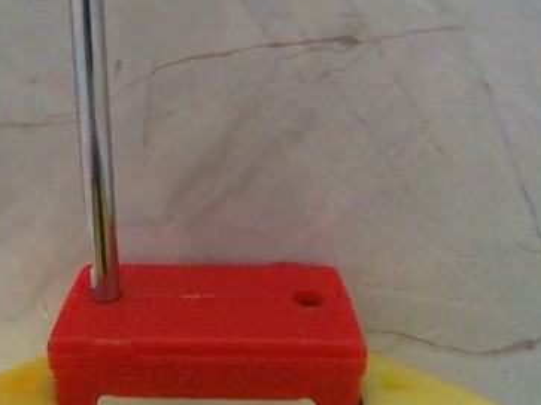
which way from the gripper is the silver shackle at <91, 107> in the image, left or right?
1. right
2. left
2
down or up in the image to keep the gripper away from the silver shackle at <91, 107>?
1. down
2. up
1
